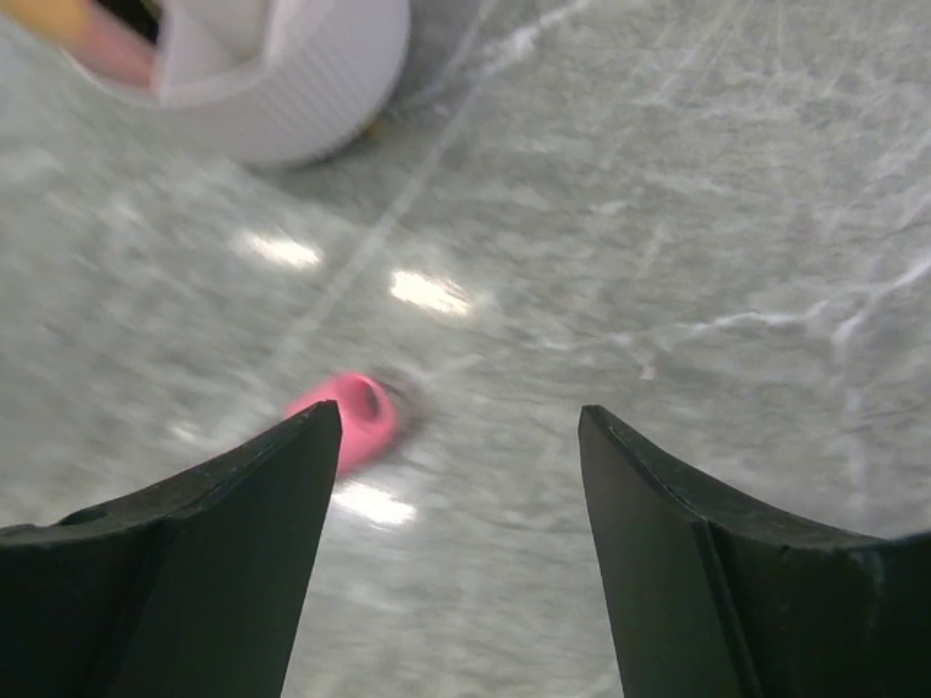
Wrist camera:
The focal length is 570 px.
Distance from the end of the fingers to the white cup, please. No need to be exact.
Distance is 0.17 m.
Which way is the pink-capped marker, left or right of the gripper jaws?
Left, as far as I can tell.
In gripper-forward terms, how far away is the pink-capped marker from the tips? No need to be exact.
It's 0.07 m.
